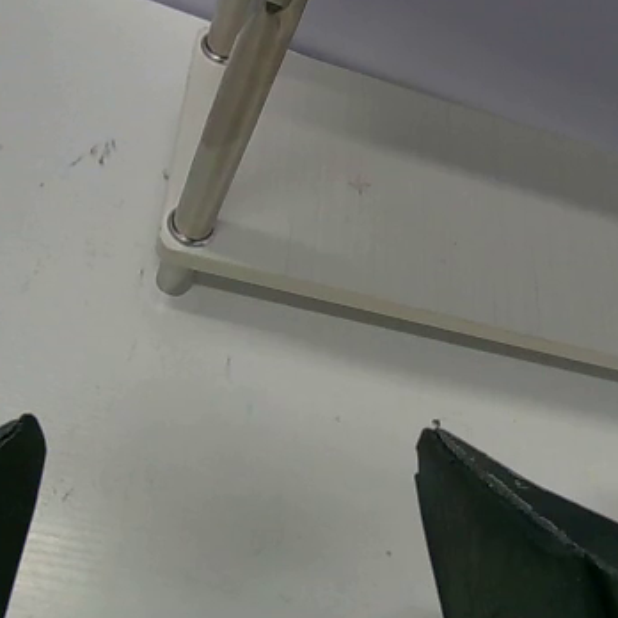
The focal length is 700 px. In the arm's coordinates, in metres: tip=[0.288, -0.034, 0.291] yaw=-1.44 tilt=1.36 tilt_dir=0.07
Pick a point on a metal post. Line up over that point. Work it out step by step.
Metal post: at (263, 43)
Where the gripper would land: (96, 602)
Gap right in the image ≈ 0.025 m
Gap up in the image ≈ 0.206 m
Image right, in the arm's axes = (cos(yaw), sin(yaw)) = (cos(-1.44), sin(-1.44)) = (0.130, -0.991)
Image up, in the arm's axes = (-sin(yaw), cos(yaw)) = (0.991, 0.130)
Move = gap right · image right + gap up · image up = 0.025 · (0.130, -0.991) + 0.206 · (0.991, 0.130) = (0.207, 0.002) m
Target = tip + move = (0.288, -0.034) + (0.207, 0.002) = (0.495, -0.032) m
Distance to move = √(0.207² + 0.002²) = 0.207 m
Lined up before moving (within 0.02 m)? 0.207 ≥ 0.02, so no
